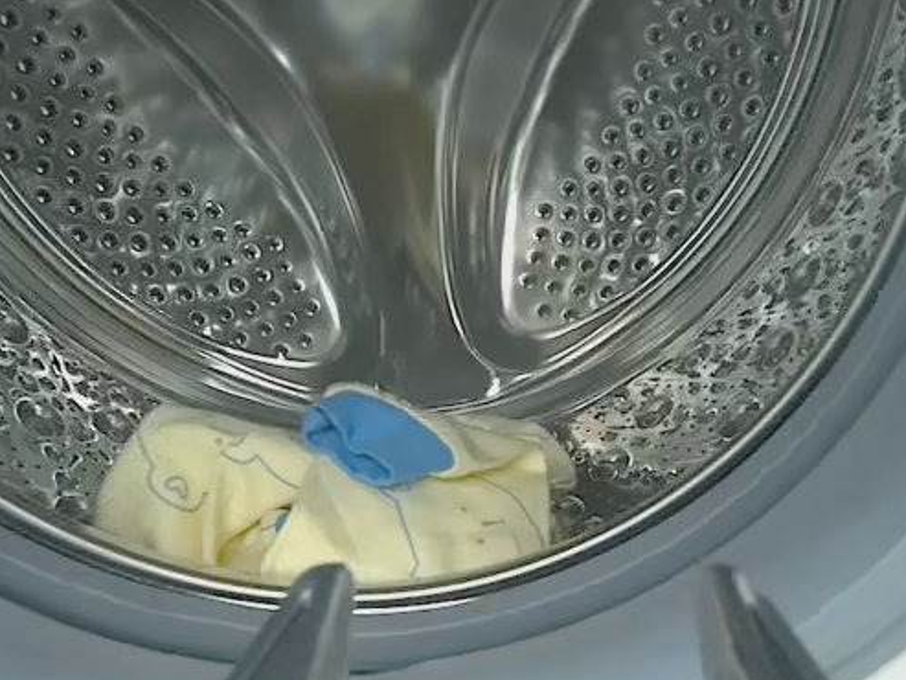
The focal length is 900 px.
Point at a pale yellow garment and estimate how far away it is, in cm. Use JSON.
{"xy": [226, 497], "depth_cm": 34.6}
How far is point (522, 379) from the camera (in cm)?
52.6
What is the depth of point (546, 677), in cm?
23.0
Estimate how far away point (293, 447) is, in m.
0.36
